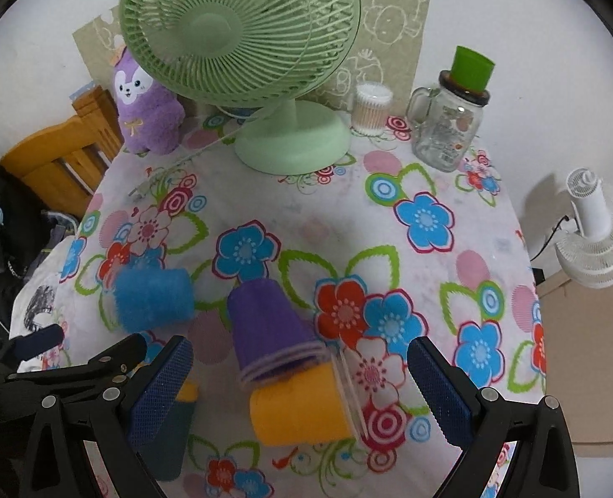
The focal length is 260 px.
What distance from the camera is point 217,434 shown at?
192 millimetres

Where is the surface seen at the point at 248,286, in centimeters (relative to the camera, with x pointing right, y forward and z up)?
(-4.9, 21.3, -3.1)

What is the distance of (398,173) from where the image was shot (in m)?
0.339

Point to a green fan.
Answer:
[242, 41]

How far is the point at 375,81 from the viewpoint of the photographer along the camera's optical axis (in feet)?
1.177

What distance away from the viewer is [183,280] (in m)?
0.225

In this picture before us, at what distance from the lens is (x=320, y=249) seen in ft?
0.934

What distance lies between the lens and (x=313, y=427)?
15.3cm

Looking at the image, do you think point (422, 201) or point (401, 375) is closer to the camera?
point (401, 375)

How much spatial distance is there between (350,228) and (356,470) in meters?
0.262

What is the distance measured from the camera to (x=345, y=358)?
0.748ft

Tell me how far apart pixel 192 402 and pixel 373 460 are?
0.590ft

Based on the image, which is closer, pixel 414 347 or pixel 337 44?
pixel 414 347

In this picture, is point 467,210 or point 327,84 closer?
point 467,210

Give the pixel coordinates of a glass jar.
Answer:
(449, 124)

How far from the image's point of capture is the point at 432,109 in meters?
0.282

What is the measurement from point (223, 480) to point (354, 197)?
0.356m

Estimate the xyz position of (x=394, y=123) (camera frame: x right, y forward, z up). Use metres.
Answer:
(0.156, 0.400, 0.224)

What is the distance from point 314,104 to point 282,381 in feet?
1.316
